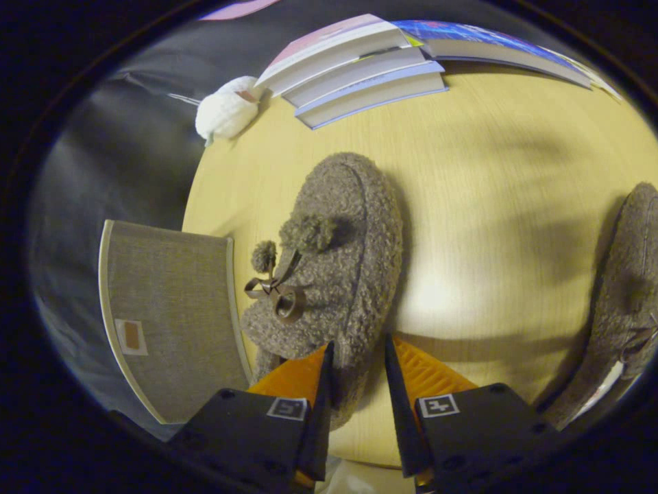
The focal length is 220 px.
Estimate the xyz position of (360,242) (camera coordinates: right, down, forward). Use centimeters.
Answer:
(1.8, -0.3, 12.4)

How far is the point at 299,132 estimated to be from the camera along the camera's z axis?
0.839 ft

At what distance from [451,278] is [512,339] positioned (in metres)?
0.07

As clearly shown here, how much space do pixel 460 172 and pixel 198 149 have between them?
0.76 m

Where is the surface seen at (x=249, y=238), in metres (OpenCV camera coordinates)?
(-0.097, -0.012, 0.263)

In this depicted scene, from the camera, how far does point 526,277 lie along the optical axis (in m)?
0.11

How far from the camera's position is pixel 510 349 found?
10.1 cm

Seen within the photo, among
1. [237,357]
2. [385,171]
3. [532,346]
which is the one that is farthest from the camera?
[237,357]

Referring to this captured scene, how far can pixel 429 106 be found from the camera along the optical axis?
0.16 metres

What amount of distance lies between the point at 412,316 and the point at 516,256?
0.292 feet

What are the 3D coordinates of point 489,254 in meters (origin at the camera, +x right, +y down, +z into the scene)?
(0.106, 0.005, 0.123)

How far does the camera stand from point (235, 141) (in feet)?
1.20

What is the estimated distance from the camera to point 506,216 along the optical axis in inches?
4.71

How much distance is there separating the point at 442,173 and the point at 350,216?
8.8 centimetres

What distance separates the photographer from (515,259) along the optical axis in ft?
0.37

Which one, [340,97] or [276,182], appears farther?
[276,182]

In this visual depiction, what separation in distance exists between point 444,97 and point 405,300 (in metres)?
0.23

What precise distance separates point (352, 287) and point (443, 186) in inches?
4.36

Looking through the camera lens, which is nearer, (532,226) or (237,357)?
(532,226)

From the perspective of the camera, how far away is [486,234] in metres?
0.13

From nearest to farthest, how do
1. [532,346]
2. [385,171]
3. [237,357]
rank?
[532,346]
[385,171]
[237,357]

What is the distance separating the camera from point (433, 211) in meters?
0.15
